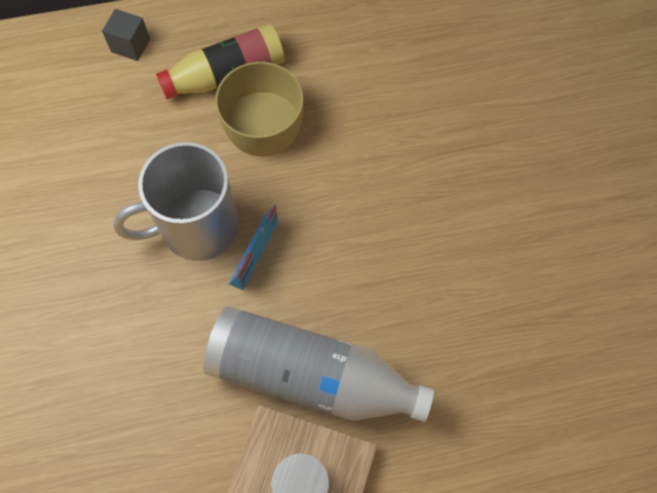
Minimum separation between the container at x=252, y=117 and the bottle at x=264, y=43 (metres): 0.011
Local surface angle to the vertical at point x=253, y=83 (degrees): 8
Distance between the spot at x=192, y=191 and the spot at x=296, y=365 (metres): 0.234
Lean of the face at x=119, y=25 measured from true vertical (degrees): 90
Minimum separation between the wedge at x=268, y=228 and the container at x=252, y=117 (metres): 0.067
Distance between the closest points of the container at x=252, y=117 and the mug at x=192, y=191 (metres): 0.048
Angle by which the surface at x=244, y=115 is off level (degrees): 0
